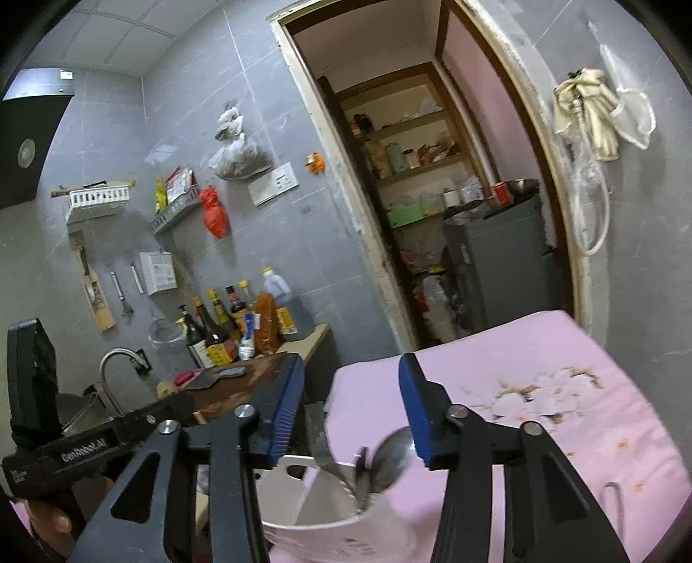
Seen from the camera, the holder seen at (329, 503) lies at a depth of 0.18 m.
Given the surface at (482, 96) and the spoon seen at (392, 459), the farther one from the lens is the surface at (482, 96).
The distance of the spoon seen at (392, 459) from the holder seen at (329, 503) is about 0.09 m.
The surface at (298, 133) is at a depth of 0.73 m.
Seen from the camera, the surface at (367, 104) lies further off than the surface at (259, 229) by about 0.93 m.
